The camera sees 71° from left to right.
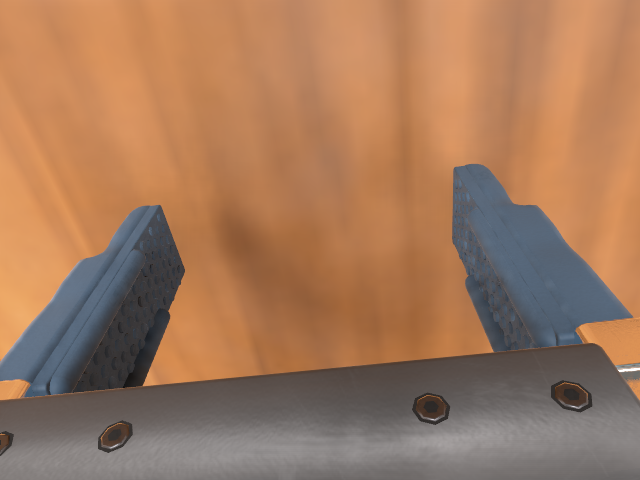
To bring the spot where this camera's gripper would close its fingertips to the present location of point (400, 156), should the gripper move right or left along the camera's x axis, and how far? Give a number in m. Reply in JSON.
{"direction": "right", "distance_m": 0.035}

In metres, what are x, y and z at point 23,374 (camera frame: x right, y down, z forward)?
(-0.058, 0.026, 0.089)

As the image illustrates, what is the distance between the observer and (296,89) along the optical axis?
0.162 m

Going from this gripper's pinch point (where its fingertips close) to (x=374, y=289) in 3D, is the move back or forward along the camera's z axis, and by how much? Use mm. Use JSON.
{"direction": "forward", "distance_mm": 57}

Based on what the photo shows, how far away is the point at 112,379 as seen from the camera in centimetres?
10.8

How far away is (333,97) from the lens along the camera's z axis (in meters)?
0.163

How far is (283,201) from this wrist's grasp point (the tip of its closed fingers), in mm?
36

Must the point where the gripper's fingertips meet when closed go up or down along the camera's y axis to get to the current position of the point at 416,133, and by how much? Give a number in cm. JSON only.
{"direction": "up", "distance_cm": 3.4}

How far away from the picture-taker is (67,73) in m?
0.158

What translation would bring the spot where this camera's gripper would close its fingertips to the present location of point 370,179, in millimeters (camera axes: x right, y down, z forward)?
(24, -18, 27)

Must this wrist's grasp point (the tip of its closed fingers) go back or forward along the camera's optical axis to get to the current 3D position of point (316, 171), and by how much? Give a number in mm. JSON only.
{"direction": "forward", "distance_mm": 25}

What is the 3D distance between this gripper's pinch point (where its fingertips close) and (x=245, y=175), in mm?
42

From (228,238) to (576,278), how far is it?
0.139 metres

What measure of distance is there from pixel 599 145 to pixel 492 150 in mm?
41

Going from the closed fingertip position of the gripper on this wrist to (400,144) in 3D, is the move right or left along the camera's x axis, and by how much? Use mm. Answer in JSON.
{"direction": "right", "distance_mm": 34}

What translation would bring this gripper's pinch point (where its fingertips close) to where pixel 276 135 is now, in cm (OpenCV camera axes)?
(-1.3, -3.3, 1.7)

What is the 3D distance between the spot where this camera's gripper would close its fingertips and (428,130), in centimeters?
5.9

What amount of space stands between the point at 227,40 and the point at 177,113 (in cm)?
3.3

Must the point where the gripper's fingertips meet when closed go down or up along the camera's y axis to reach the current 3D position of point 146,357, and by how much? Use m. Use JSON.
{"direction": "down", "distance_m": 0.038}

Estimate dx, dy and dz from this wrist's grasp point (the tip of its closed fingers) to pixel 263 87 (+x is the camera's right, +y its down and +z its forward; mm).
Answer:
(-17, -48, 8)
